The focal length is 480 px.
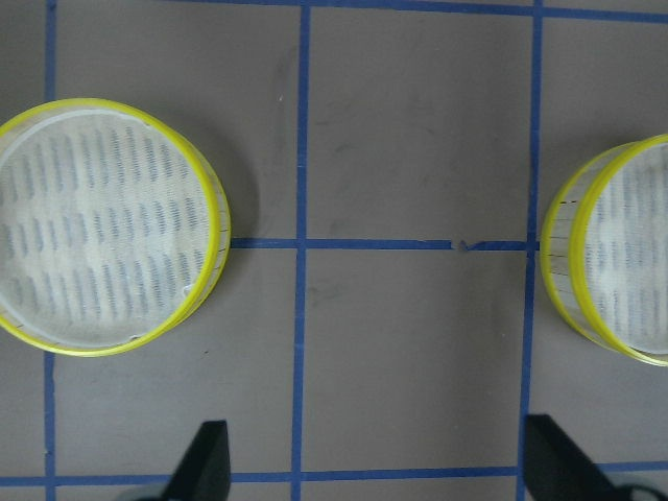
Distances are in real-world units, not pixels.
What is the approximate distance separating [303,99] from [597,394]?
436 mm

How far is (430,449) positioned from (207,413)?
0.23 metres

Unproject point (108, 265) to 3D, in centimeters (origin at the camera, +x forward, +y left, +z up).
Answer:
(44.6, 21.5, -1.7)

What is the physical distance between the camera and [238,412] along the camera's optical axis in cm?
48.6

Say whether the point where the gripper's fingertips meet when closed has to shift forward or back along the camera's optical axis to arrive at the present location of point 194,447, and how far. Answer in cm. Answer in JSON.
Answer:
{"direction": "back", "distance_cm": 3.3}

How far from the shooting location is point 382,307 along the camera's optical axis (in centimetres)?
49.2

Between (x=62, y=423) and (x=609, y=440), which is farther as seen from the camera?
(x=609, y=440)

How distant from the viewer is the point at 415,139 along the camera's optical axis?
48.6 cm

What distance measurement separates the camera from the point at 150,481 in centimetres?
48.3

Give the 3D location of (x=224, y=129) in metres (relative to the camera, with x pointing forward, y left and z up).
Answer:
(0.472, 0.113, 0.115)

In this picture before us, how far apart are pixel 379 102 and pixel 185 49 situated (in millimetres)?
195

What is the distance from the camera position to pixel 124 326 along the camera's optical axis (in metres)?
0.45

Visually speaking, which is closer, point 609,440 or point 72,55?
point 72,55

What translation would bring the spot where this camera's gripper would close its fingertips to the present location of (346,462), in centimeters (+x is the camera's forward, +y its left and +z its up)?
(33.6, 0.5, -16.2)

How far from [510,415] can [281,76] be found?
0.42 m

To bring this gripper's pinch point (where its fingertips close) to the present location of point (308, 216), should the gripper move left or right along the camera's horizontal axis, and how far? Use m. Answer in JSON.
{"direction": "left", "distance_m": 0.043}

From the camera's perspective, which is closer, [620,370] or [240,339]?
[240,339]

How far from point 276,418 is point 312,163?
0.26 metres

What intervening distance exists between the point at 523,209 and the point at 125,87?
414mm

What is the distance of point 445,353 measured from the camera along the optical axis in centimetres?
49.9

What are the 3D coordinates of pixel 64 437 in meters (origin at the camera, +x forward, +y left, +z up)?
(0.475, 0.273, -0.189)

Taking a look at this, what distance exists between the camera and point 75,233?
44.3cm

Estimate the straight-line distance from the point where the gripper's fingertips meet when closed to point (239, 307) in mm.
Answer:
340

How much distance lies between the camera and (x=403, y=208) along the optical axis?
0.49 m

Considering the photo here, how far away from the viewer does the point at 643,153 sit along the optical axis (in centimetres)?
47.9
